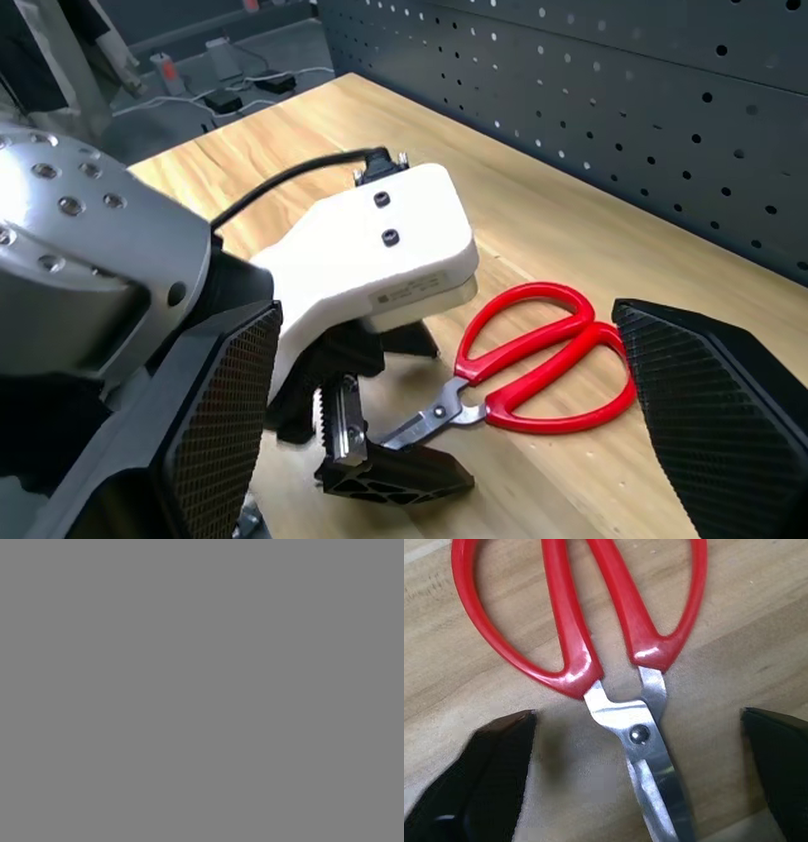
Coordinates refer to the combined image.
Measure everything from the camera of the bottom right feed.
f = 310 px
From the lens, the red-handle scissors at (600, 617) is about 11.1 centimeters away.
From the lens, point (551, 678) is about 10.3 centimeters away.
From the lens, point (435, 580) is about 11.8 centimeters away.
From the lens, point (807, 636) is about 10.4 centimeters away.
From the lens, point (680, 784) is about 10.0 centimeters away.
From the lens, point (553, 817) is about 10.3 centimeters away.
